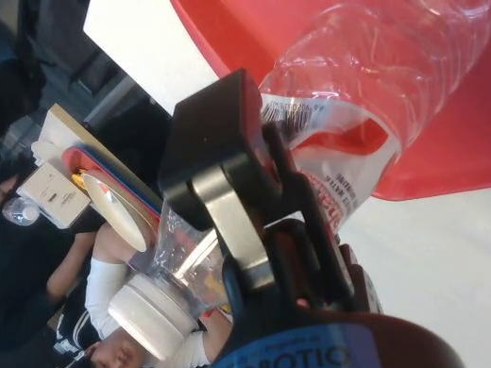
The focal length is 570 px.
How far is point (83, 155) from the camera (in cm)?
125.3
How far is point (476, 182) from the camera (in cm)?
37.7
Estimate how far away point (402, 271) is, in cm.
58.1
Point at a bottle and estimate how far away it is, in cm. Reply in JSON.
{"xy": [20, 211], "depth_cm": 140.4}
